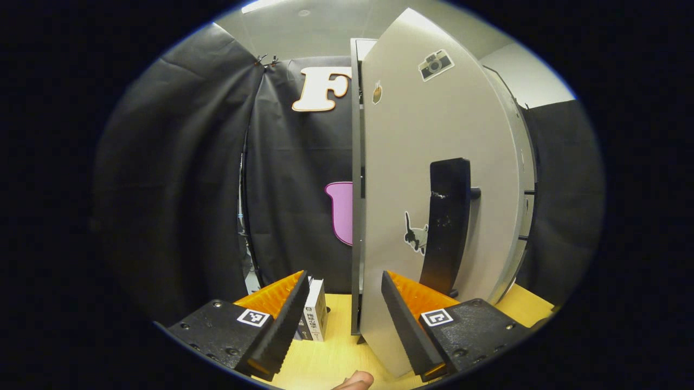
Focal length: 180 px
[request] What depth does the camera see the point at (236, 99) at?
[reply] Around 48.0 centimetres.
[request] How far would I have to move to get from the point at (315, 179) to the small box at (316, 309) in a straight line?
[reply] ~51.0 centimetres
[request] How far does the camera sit from the point at (297, 255)?
[reply] Maybe 69.2 centimetres.
[request] Compute the norm of the vector from the point at (340, 128) to the point at (325, 133).
[reply] Somewhere around 6.5 centimetres.
[request] What distance is there between the point at (297, 255) and the point at (383, 110)?
[reply] 68.9 centimetres
